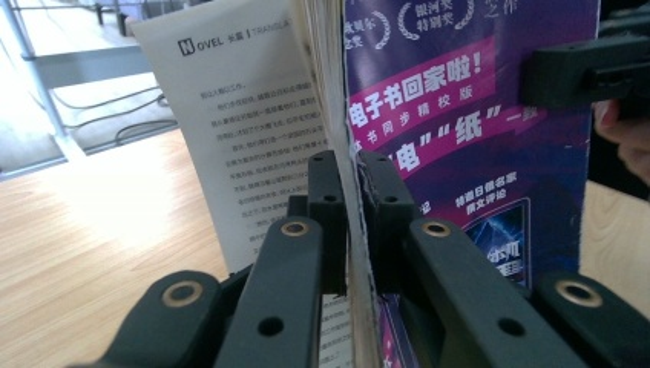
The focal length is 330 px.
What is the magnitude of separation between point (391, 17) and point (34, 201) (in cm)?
38.4

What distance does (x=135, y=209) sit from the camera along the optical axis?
331 millimetres

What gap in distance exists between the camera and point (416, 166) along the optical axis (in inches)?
5.74

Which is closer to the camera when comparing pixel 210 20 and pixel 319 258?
pixel 319 258

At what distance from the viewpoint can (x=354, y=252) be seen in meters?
0.086

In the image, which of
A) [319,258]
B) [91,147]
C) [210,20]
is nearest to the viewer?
[319,258]

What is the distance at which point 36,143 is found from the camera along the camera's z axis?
4.955ft

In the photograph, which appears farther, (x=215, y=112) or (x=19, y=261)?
(x=19, y=261)

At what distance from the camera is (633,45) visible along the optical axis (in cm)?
12.3

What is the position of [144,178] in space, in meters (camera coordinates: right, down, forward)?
(-0.203, -0.006, 0.373)

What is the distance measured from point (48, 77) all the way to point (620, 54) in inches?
73.06

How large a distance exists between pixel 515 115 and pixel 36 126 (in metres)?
2.130

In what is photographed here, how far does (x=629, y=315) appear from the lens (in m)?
0.052

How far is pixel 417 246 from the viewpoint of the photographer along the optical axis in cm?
6.9

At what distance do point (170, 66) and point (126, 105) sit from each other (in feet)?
7.069

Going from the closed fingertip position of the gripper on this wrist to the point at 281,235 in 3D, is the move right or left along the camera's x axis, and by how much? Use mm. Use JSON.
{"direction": "left", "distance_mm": 20}

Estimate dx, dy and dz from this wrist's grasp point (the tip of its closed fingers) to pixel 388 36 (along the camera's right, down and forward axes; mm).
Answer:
(14, -56, 10)

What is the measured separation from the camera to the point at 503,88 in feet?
0.459

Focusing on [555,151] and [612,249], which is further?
[612,249]

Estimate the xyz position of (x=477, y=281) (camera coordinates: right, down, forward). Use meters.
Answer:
(0.027, 0.017, 0.058)

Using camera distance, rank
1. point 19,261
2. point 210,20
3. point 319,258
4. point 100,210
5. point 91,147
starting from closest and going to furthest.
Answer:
point 319,258, point 210,20, point 19,261, point 100,210, point 91,147

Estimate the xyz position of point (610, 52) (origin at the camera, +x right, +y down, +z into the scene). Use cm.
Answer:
(10.8, -4.9, 12.4)

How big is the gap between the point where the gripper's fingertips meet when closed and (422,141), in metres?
0.048

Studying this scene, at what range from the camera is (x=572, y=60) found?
12.4 cm

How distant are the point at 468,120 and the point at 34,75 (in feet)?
5.969

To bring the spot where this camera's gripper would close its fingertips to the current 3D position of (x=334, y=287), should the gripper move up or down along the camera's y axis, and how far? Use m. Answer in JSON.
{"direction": "down", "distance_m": 0.025}

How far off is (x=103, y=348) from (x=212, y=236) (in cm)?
11.6
